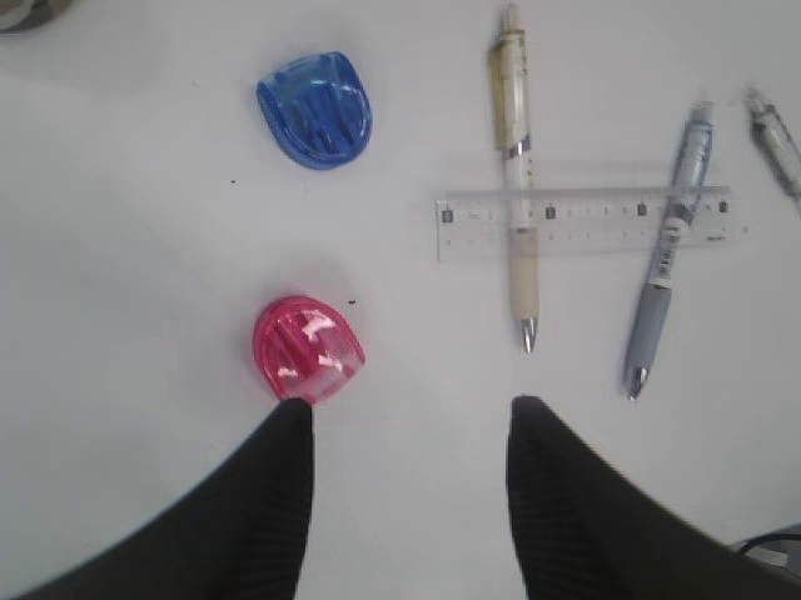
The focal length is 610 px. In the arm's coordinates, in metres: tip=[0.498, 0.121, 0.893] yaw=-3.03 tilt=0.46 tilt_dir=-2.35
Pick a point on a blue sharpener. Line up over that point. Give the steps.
Blue sharpener: at (316, 109)
Going straight down, the gripper lands at: (297, 340)
Error right in the image ≈ 0.007 m
Error up in the image ≈ 0.085 m
Image right, in the arm's axes = (cos(yaw), sin(yaw)) = (cos(-3.03), sin(-3.03)) = (-0.994, -0.111)
Image up, in the arm's axes = (-sin(yaw), cos(yaw)) = (0.111, -0.994)
Move = error right * image right + error up * image up = 0.007 * (-0.994, -0.111) + 0.085 * (0.111, -0.994) = (0.002, -0.085) m
New position = tip + move = (0.498, 0.121) + (0.002, -0.085) = (0.500, 0.036) m
Length of the move = sqrt(0.002^2 + (-0.085)^2) = 0.085 m
Lined up already (within 0.02 m)? 0.085 >= 0.02, so no
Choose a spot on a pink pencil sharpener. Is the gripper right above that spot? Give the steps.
Pink pencil sharpener: at (309, 349)
Going straight down, the gripper lands at: (297, 340)
Error right in the image ≈ 0.005 m
Error up in the image ≈ -0.004 m
Image right, in the arm's axes = (cos(yaw), sin(yaw)) = (cos(-3.03), sin(-3.03)) = (-0.994, -0.111)
Image up, in the arm's axes = (-sin(yaw), cos(yaw)) = (0.111, -0.994)
Move = error right * image right + error up * image up = 0.005 * (-0.994, -0.111) + (-0.004) * (0.111, -0.994) = (-0.005, 0.003) m
New position = tip + move = (0.498, 0.121) + (-0.005, 0.003) = (0.493, 0.124) m
Length of the move = sqrt((-0.005)^2 + 0.003^2) = 0.006 m
Lined up (within 0.02 m)? 0.006 < 0.02, so yes
